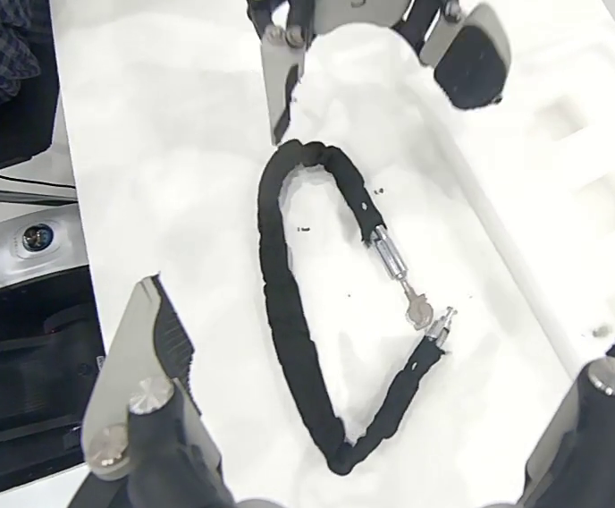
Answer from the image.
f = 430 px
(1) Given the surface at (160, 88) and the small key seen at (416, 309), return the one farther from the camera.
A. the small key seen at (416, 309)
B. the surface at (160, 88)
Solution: B
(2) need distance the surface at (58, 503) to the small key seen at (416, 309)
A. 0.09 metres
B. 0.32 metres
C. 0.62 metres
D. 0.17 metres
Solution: C
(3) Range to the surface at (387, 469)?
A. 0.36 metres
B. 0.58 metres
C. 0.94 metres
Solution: A
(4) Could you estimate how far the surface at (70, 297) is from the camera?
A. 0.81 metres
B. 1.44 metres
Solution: A
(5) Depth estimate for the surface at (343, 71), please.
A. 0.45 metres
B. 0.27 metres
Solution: A
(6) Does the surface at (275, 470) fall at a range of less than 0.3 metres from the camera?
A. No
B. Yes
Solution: A
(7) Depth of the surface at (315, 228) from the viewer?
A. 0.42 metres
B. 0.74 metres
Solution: A
